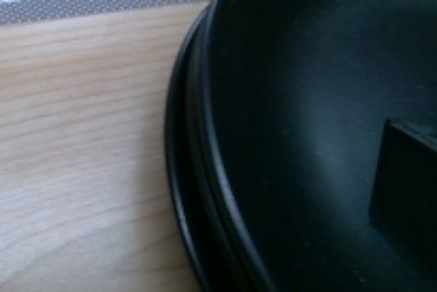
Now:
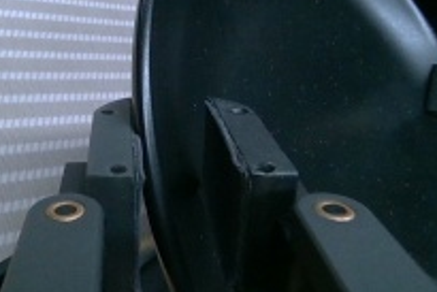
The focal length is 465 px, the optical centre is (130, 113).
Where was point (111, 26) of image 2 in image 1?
out of view
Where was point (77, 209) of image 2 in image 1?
on the gripper
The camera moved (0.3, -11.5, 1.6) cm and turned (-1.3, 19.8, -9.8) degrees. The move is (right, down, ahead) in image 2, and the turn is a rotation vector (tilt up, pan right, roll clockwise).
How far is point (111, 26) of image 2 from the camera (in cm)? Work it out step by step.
Match in image 1: out of view, so can't triangulate
Estimated depth ~ 28.1 cm
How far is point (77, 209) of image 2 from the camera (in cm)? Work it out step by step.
Match in image 1: it moves with the camera, so can't triangulate
Estimated depth ~ 7.2 cm
